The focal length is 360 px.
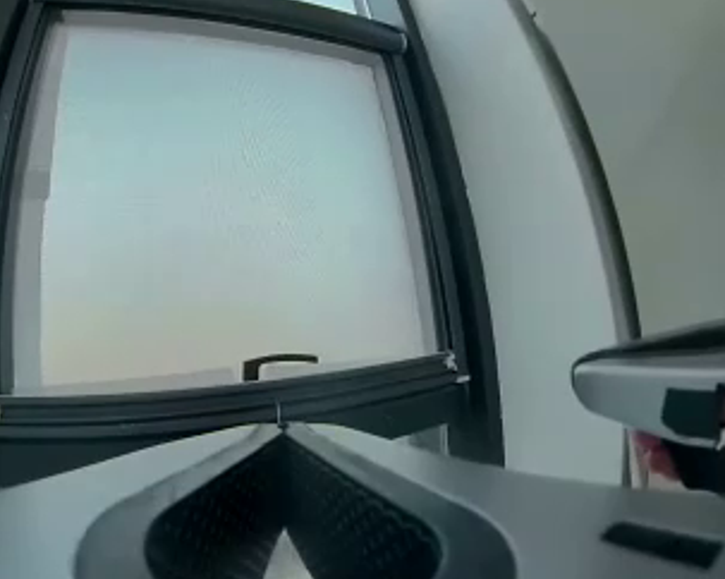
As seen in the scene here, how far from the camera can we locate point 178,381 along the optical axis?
1.699 feet

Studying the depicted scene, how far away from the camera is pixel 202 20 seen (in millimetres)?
572

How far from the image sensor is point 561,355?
0.608 metres

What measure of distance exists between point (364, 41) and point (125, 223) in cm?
66.7

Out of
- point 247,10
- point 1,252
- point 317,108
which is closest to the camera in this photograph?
point 1,252

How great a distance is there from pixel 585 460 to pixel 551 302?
0.271 m

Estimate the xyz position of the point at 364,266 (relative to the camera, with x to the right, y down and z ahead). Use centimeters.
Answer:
(0.6, -4.6, 73.6)

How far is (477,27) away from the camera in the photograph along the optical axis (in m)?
0.668

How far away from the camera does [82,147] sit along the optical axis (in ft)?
1.562

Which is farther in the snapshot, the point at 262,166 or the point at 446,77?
the point at 446,77

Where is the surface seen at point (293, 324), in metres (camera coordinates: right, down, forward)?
(-0.122, 0.063, 0.636)

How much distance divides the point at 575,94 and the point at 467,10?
322 mm

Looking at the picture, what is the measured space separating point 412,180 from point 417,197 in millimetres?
41

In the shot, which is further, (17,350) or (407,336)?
(407,336)

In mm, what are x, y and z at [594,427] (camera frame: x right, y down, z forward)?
(382, 223, 550)

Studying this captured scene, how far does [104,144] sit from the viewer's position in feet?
1.632

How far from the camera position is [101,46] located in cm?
50.6

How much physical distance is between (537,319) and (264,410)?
1.619 ft

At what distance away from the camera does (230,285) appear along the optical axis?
588 millimetres

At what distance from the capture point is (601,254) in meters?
0.538

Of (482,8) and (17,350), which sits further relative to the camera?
(482,8)

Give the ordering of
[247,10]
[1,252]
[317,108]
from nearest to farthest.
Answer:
1. [1,252]
2. [247,10]
3. [317,108]

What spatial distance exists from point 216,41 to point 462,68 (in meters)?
0.552
